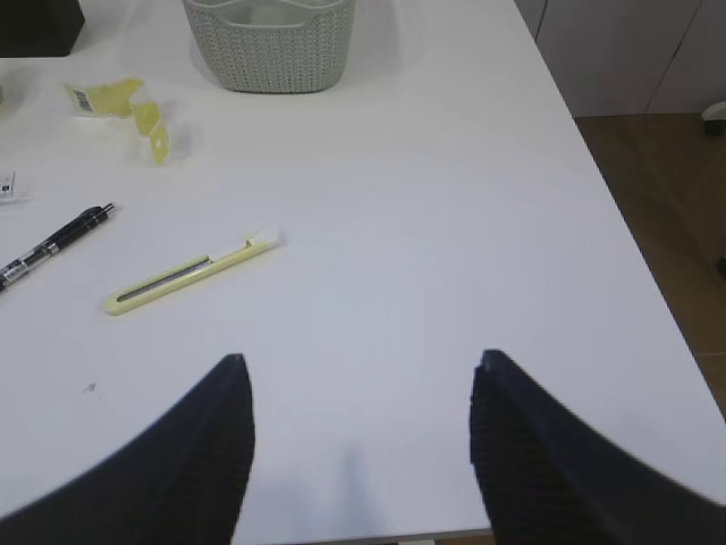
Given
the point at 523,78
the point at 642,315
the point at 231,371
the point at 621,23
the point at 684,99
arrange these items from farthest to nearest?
the point at 684,99
the point at 621,23
the point at 523,78
the point at 642,315
the point at 231,371

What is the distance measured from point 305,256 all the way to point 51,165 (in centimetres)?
23.7

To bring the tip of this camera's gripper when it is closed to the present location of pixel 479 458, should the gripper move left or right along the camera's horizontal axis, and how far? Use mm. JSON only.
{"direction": "right", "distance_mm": 24}

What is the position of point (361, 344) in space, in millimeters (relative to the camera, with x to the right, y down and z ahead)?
(-2, 63, 371)

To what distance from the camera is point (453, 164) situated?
484 millimetres

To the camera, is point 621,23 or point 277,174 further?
point 621,23

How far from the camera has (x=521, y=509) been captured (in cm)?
9.1

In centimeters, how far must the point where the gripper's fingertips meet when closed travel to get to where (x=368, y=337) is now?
25.6

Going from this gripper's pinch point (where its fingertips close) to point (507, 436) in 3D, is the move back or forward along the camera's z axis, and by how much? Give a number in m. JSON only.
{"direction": "back", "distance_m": 0.025}

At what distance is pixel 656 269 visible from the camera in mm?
1263

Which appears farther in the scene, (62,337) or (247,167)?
(247,167)

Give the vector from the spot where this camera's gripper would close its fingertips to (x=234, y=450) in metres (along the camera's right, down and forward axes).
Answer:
(-0.023, 0.011, -0.019)

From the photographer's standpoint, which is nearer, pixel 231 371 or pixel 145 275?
pixel 231 371

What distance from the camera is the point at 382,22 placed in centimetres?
62.6

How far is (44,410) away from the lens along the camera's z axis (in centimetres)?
33.8

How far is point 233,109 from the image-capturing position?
0.524 meters

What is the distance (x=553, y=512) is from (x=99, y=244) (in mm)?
411

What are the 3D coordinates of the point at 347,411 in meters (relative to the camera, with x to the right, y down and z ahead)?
(-0.010, 0.099, 0.342)

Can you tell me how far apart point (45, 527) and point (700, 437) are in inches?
14.67

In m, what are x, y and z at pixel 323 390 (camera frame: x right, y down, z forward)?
(-0.026, 0.088, 0.351)

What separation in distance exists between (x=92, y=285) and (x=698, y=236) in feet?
4.443

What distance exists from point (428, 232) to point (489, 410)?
333mm

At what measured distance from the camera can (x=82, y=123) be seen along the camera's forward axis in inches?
19.94

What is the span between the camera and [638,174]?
1461 mm

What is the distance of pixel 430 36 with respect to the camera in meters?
0.609

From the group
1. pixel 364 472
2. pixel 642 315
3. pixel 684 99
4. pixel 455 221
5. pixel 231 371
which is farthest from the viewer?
pixel 684 99
